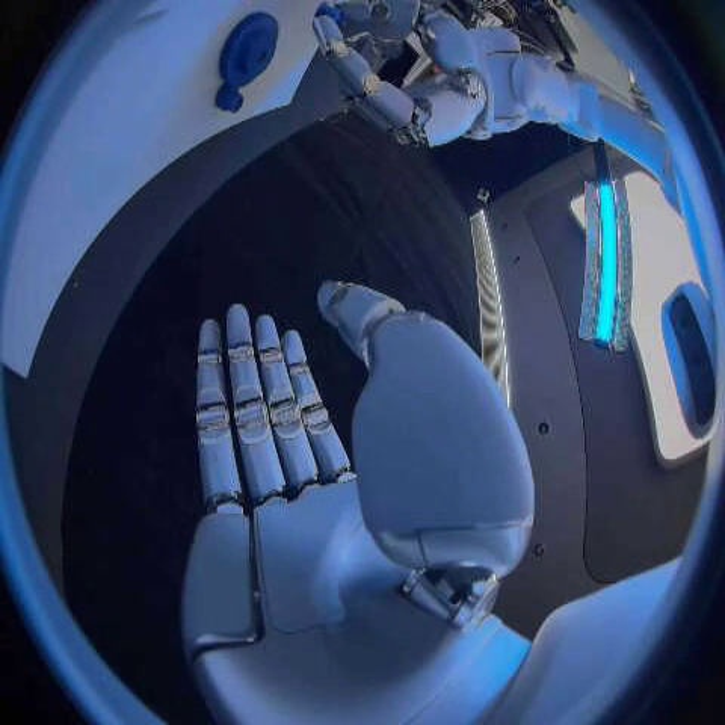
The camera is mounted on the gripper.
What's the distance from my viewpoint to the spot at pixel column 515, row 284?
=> roughly 161.8 centimeters
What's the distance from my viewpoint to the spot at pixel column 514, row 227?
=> roughly 175.1 centimeters
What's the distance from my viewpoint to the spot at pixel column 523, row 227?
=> roughly 164.6 centimeters
